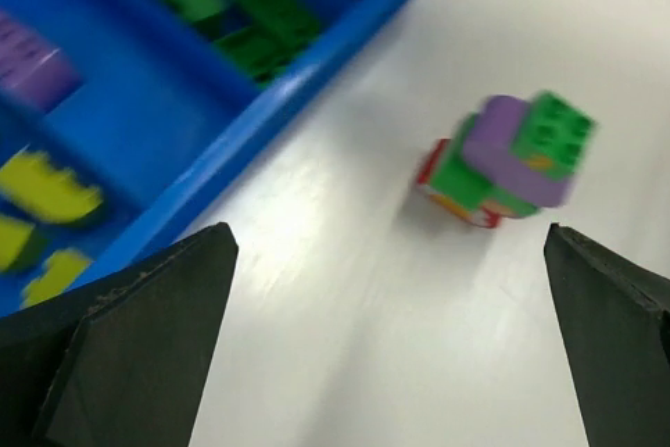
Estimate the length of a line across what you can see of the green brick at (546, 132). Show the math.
Real size ≈ 3.1 cm
Endpoints: (525, 122), (583, 151)
Size in the image = √((583 − 525)² + (151 − 122)²) = 65 px
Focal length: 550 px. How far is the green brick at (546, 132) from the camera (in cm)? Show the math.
Distance = focal length × real size / size in the image = 550 × 3.1 / 65 = 26.2 cm
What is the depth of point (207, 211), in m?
0.328
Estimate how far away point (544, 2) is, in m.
0.449
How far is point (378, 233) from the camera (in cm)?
35.6
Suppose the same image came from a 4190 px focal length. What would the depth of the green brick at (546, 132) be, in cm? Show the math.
Distance = focal length × real size / size in the image = 4190 × 3.1 / 65 = 199.8 cm
